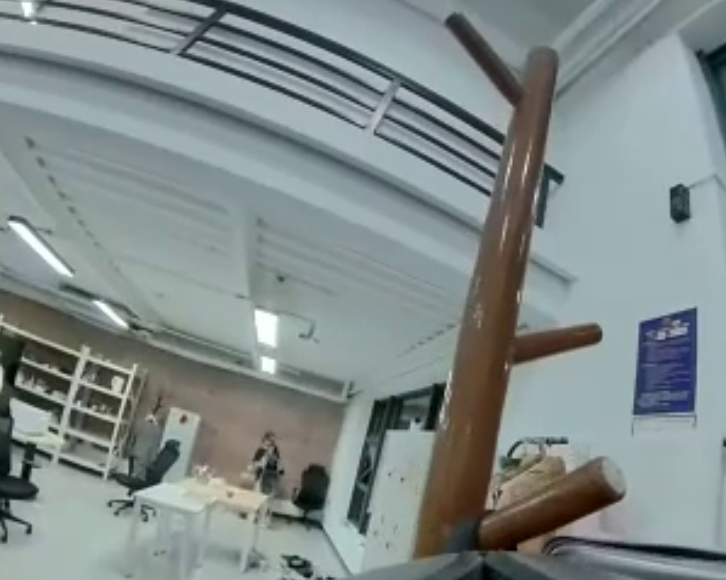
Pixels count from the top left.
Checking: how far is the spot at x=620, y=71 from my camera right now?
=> 2.41 m
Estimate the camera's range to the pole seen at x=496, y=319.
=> 0.20 m
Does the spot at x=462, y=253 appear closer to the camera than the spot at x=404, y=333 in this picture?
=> Yes
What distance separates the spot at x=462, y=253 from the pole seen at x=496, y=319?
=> 1.87 m
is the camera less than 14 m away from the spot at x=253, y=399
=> Yes
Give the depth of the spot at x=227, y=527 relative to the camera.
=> 4.71 m
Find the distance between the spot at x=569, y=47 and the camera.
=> 2.71 m
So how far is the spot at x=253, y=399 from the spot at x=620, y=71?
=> 6.70 m
